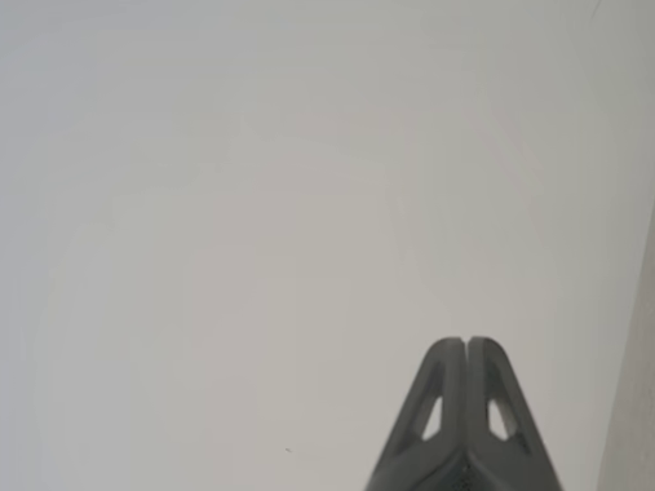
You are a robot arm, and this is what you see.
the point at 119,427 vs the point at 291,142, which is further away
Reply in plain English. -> The point at 119,427 is farther.
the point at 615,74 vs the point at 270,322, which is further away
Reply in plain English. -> The point at 270,322 is farther.
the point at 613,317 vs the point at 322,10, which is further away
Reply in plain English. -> The point at 613,317 is farther.
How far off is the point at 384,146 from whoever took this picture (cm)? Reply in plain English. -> The depth is 54.2 cm.
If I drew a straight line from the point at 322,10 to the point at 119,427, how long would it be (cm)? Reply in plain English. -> I get 45.4 cm.
